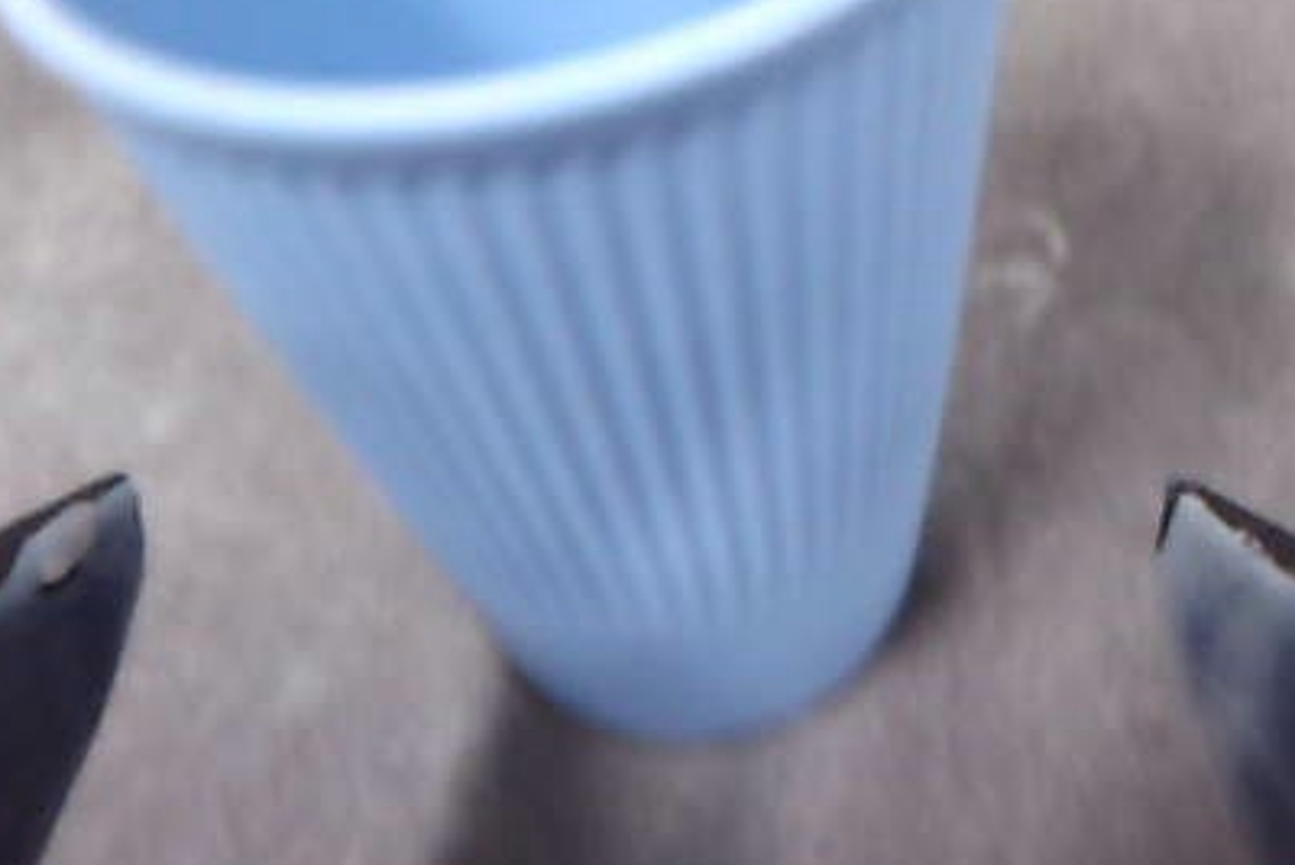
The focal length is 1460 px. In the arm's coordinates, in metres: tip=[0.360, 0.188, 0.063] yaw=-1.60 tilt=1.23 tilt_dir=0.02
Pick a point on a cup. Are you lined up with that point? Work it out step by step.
Cup: pixel (564, 173)
Spot straight below the gripper: (667, 572)
Error right in the image ≈ 0.000 m
Error up in the image ≈ -0.013 m, after correcting for the viewing angle (in raw pixels, the point is above the landing spot)
Image right, in the arm's axes = (cos(yaw), sin(yaw)) = (cos(-1.60), sin(-1.60)) = (-0.029, -1.000)
Image up, in the arm's axes = (-sin(yaw), cos(yaw)) = (1.000, -0.029)
Move = error right × image right + error up × image up = 0.000 × (-0.029, -1.000) + (-0.013) × (1.000, -0.029) = (-0.013, 0.000) m
Target = tip + move = (0.360, 0.188) + (-0.013, 0.000) = (0.347, 0.188) m
Length of the move = √((-0.013)² + 0.000²) = 0.013 m
Lined up (within 0.02 m)? 0.013 < 0.02, so yes
